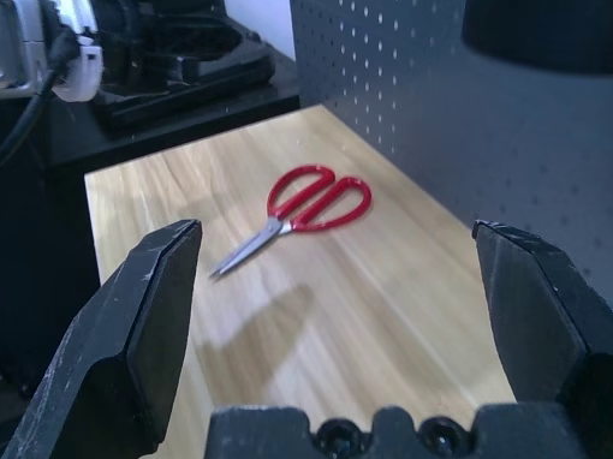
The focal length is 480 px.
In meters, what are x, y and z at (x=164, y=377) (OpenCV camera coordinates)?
(-0.028, 0.029, 0.093)

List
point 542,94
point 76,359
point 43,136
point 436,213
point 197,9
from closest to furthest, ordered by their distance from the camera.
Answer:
point 76,359 → point 542,94 → point 436,213 → point 43,136 → point 197,9

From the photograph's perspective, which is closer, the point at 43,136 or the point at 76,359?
the point at 76,359

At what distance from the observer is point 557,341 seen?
0.09 metres

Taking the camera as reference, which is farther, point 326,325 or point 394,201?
point 394,201

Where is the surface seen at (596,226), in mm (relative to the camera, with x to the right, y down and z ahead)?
(165, -2, 271)

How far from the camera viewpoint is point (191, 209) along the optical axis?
438 mm

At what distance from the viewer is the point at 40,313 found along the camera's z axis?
84.1 cm

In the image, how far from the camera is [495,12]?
147 mm

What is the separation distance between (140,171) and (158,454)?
0.31m

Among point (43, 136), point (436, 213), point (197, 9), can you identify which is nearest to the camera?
point (436, 213)

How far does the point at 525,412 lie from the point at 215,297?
307 millimetres

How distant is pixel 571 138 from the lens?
265 millimetres

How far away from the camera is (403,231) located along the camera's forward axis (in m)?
0.39

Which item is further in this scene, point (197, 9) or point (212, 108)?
point (197, 9)

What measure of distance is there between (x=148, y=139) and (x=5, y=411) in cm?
63.2

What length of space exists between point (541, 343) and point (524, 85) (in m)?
0.24

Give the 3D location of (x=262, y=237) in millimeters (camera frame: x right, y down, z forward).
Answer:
(-36, 6, 395)

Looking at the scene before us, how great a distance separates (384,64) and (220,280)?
23.4cm

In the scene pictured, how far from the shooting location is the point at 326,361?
0.994 ft

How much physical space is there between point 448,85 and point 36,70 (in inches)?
10.49

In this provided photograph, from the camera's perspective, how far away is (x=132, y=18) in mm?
255

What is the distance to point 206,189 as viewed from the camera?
1.519 ft
